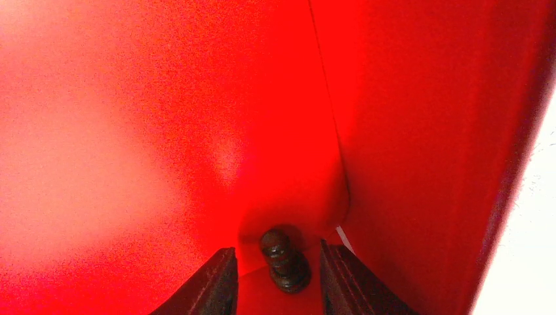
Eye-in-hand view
delta to the small dark brown wooden pawn (gripper frame) (millimeters; count right and up and forward as positive): [1, -4, 4]
